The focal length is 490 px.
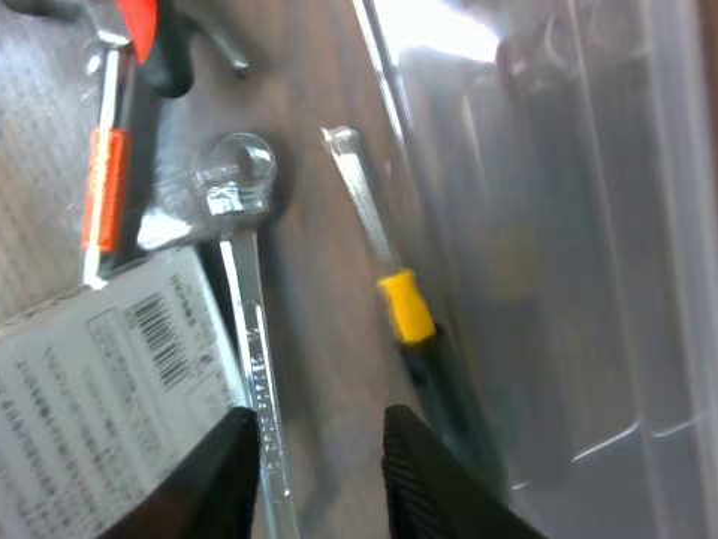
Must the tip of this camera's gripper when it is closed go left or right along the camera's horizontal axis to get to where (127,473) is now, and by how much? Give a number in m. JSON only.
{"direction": "left", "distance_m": 0.048}

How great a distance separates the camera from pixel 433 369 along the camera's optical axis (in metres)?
0.185

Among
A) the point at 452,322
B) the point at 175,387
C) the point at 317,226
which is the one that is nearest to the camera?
the point at 175,387

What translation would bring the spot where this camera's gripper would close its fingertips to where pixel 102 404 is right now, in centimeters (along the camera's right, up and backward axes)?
(-5.3, 0.1, -1.8)

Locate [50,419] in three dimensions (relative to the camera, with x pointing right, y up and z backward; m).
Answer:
(-0.068, -0.033, -0.101)

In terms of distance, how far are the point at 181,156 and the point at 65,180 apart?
38mm

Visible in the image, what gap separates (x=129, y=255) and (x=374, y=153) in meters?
0.089

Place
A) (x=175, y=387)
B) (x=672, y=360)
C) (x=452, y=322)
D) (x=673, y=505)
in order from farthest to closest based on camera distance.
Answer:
(x=673, y=505), (x=672, y=360), (x=452, y=322), (x=175, y=387)

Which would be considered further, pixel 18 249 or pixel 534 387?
pixel 534 387

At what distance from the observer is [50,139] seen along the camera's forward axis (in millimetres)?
141

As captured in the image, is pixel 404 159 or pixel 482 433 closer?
pixel 404 159

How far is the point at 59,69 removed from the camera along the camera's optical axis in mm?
137

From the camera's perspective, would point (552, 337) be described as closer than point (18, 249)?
No

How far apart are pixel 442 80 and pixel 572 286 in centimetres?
9.5

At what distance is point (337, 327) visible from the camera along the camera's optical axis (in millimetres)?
179

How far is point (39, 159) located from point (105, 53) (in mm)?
39

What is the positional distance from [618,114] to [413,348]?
0.112 metres

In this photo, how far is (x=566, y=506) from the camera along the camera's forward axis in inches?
8.90

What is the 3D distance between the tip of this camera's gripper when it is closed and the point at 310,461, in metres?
0.105

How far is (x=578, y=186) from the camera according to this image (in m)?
0.186

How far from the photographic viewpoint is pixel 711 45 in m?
0.184

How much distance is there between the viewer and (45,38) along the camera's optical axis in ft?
0.441

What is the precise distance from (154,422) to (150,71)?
3.59 inches

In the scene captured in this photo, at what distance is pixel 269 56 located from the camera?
0.150 meters

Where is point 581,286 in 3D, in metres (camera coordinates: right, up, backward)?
(0.086, -0.007, -0.198)

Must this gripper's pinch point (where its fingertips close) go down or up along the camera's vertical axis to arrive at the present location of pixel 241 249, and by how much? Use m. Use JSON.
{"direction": "up", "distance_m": 0.041}

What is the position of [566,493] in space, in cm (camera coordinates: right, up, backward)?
(9.1, -9.9, -22.4)
